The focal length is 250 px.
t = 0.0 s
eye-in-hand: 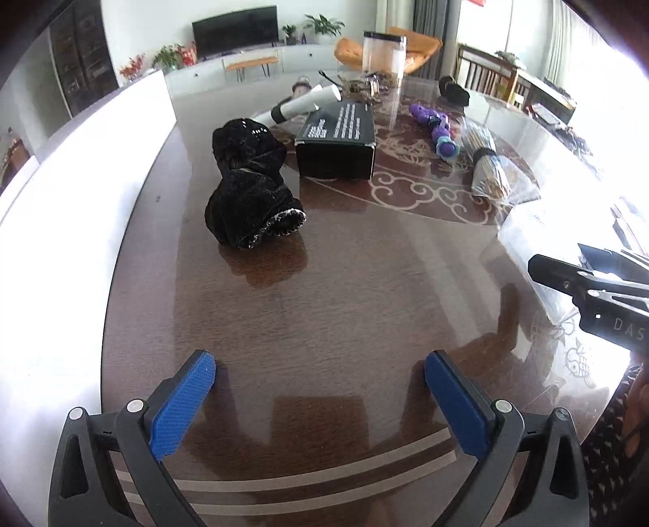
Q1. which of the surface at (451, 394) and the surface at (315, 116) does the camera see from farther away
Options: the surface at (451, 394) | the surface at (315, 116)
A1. the surface at (315, 116)

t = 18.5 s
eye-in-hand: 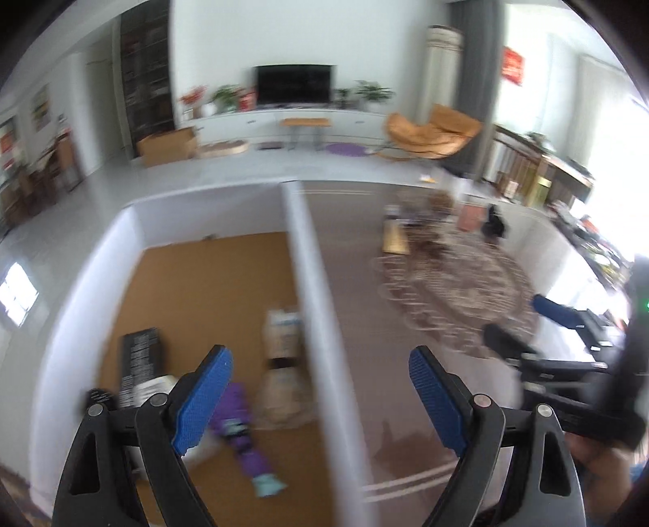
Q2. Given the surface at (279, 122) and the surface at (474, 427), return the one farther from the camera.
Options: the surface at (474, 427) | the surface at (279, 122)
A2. the surface at (279, 122)

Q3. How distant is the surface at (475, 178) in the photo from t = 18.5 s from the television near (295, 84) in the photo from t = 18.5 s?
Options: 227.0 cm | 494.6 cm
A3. 227.0 cm

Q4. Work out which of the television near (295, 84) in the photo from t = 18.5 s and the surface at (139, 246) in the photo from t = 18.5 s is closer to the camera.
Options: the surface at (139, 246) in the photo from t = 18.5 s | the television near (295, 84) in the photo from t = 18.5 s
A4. the surface at (139, 246) in the photo from t = 18.5 s

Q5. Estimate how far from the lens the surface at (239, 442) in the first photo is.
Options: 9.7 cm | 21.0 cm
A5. 9.7 cm

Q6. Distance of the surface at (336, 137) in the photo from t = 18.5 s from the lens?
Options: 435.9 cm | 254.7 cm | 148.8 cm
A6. 254.7 cm

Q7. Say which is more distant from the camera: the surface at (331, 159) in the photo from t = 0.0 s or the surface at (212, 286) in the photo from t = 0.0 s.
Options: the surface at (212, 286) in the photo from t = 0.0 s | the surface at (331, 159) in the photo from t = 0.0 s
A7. the surface at (331, 159) in the photo from t = 0.0 s

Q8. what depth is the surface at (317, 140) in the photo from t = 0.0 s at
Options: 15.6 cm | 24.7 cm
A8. 15.6 cm

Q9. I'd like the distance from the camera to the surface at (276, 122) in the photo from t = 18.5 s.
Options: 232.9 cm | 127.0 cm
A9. 232.9 cm

